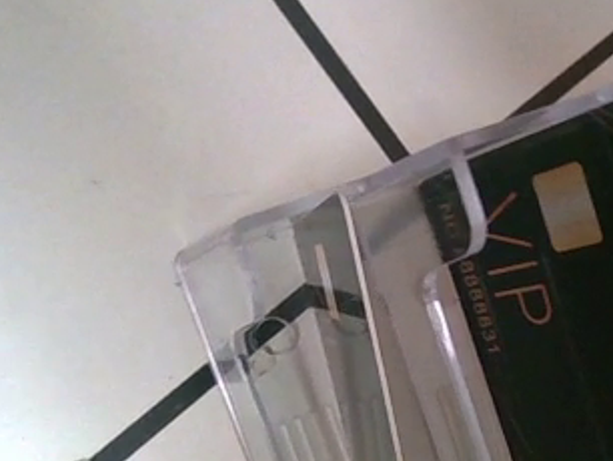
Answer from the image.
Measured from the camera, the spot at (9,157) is 13.6 centimetres away.
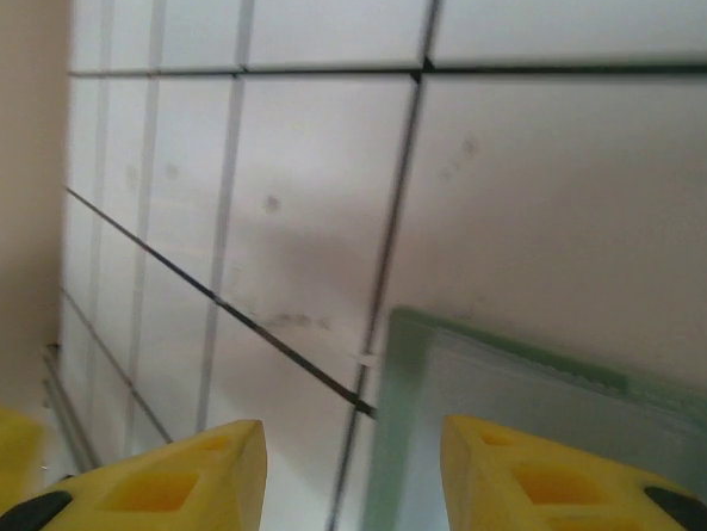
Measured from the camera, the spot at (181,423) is 25.2 centimetres away.
